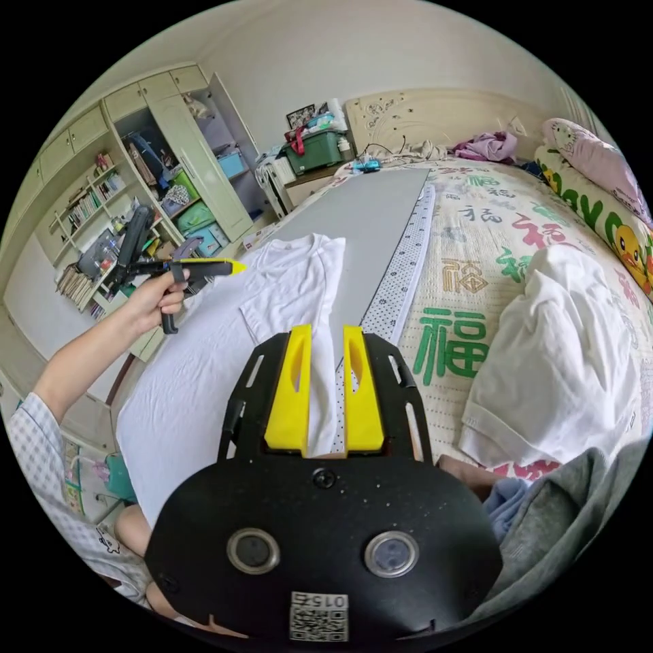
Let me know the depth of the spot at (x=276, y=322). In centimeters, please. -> 37.5 cm
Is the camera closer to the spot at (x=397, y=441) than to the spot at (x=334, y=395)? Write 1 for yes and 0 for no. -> 1
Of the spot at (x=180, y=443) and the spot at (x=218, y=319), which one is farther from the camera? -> the spot at (x=218, y=319)
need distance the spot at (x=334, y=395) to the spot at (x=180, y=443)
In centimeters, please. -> 32.6 cm
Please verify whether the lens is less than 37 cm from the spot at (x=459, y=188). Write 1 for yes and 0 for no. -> 0
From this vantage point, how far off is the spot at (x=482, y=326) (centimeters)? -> 23.3 cm
